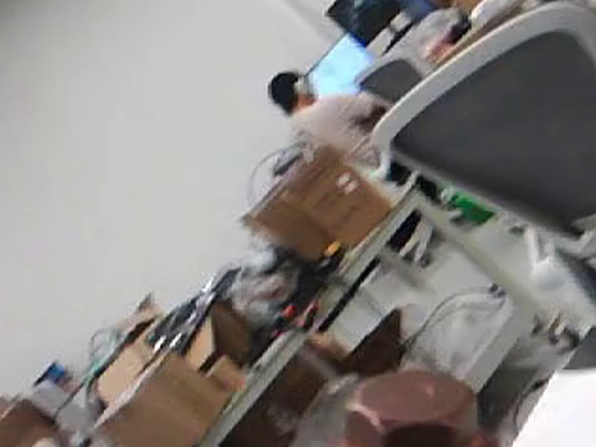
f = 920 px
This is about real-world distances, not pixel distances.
The segment joining the spot at 302,80 and the spot at 278,33 has a length of 0.9 ft.
Relative to the camera, the spot at 244,400 sits at a depth of 6.7 ft.
Straight-line distance, the spot at 198,291 to the spot at 19,366: 4.2 ft.
As the crow flies, the spot at 355,415 to the spot at 244,400 is 6.5 ft.
When the spot at 302,80 and the spot at 198,291 are compared by distance to the camera, the closer is the spot at 198,291.
Between the spot at 134,229 and the spot at 355,415, the one closer to the camera is the spot at 355,415.
By my estimate, the spot at 19,366 is 11.1 ft from the camera.
